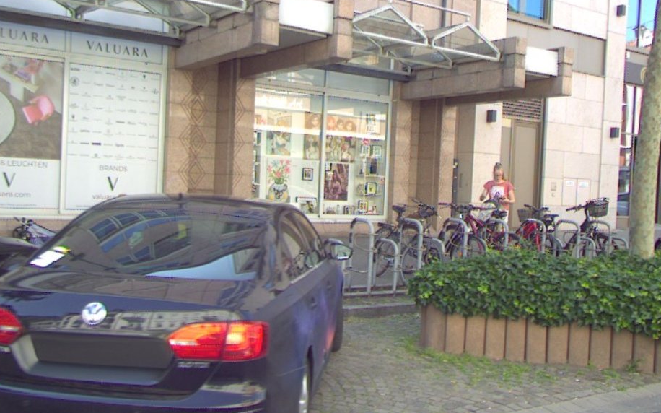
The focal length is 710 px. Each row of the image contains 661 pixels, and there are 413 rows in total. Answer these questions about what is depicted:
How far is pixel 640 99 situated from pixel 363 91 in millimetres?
8791

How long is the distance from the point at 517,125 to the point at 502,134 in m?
0.62

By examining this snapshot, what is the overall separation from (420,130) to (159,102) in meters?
6.73

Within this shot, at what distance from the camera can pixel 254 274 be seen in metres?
3.72

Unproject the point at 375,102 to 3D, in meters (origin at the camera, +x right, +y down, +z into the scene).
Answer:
(1.02, -2.30, 16.49)

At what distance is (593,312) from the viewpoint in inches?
255

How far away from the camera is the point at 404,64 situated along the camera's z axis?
613 inches

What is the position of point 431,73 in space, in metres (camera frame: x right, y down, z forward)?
(2.11, -2.69, 15.02)

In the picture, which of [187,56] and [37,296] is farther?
[187,56]

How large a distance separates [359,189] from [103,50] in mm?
6511

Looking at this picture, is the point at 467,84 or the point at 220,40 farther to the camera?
the point at 467,84

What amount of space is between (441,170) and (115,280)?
14.0m

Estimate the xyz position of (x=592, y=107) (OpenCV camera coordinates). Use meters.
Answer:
(7.29, -2.68, 20.14)

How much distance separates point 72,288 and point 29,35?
9953 millimetres

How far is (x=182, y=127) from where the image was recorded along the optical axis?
516 inches

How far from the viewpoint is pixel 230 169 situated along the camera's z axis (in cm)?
1372

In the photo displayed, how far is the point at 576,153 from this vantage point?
65.0 feet

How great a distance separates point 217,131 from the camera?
14.0 m

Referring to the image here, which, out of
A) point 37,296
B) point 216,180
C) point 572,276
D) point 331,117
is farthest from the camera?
point 331,117

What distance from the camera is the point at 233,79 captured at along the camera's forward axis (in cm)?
1370

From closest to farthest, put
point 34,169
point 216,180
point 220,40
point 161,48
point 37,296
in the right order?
point 37,296, point 220,40, point 34,169, point 161,48, point 216,180

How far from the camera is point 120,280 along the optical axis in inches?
135

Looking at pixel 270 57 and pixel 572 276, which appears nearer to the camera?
pixel 572 276
